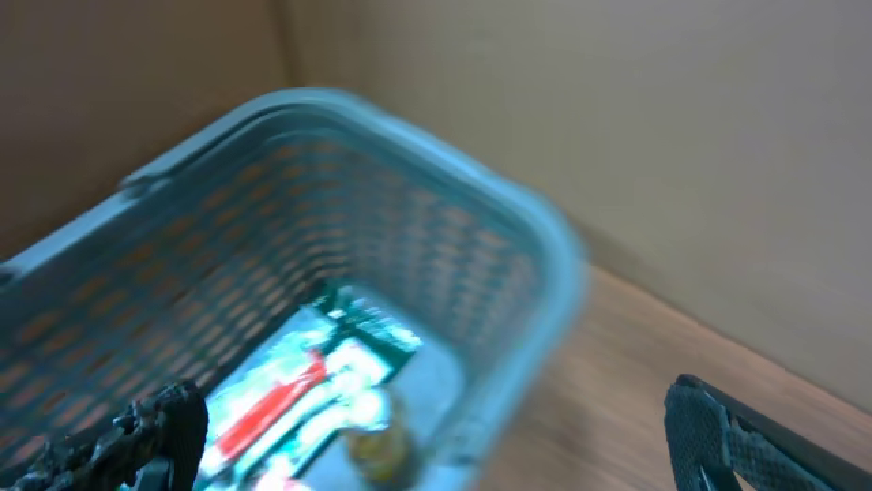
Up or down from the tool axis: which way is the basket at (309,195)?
down

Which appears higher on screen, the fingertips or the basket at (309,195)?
the basket at (309,195)

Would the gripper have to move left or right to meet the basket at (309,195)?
left

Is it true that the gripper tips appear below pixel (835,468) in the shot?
no

